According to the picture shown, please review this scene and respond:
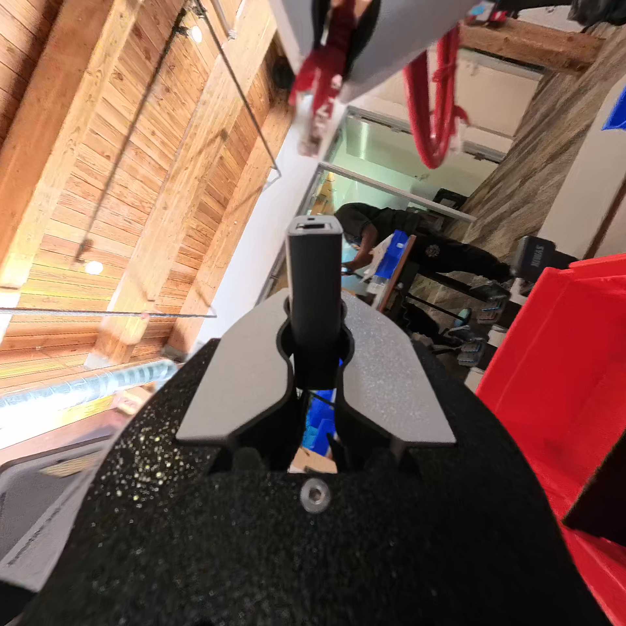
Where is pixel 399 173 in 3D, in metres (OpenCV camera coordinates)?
(1.593, -2.564, 4.832)

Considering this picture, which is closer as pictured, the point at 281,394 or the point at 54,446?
the point at 281,394

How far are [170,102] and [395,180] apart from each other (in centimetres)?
366.0

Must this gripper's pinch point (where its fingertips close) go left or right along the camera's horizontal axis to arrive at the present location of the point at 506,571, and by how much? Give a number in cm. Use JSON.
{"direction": "right", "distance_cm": 3.0}

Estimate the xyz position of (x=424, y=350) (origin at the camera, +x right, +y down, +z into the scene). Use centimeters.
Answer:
(3.8, 1.3, 9.0)

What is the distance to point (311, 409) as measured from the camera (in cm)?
215.0

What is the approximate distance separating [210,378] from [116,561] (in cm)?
4.2

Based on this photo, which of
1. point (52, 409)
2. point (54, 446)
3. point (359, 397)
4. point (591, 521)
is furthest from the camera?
point (54, 446)

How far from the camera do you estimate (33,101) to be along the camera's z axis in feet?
5.384

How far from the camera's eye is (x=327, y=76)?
8.2 cm

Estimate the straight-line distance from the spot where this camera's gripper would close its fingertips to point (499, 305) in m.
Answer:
0.467

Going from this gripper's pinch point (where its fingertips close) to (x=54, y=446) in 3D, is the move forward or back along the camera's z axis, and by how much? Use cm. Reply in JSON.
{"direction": "forward", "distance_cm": 204.5}

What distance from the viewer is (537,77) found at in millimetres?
3653

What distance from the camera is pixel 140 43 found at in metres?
2.115

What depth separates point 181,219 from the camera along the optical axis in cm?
285.0

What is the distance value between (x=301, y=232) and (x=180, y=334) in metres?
4.567

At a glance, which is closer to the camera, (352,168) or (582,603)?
(582,603)

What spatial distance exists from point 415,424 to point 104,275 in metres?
3.430

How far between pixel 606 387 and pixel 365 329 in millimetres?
358

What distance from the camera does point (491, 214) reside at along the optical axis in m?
3.164

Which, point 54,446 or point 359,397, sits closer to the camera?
point 359,397

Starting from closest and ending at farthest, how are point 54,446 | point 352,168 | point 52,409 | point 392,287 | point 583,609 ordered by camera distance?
1. point 583,609
2. point 392,287
3. point 52,409
4. point 54,446
5. point 352,168

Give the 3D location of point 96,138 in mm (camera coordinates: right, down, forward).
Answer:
(-1748, -1411, 2119)

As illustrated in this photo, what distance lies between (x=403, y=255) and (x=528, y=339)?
1418 mm

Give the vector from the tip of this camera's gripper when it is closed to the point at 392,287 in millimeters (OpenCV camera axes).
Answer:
(496, -149, 1506)

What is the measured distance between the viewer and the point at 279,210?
4056 millimetres

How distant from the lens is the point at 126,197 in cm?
254.9
